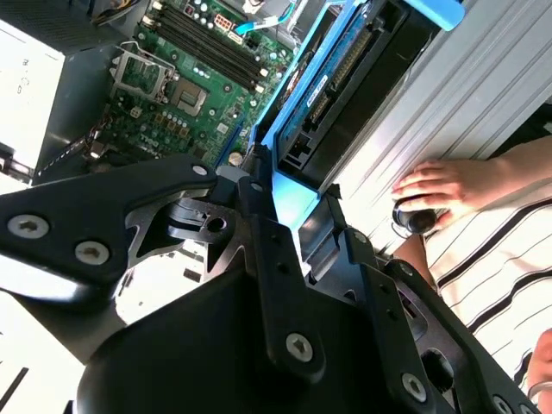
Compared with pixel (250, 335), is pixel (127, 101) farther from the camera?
yes
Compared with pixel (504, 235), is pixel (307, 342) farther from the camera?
no
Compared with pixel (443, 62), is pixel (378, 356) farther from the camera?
no
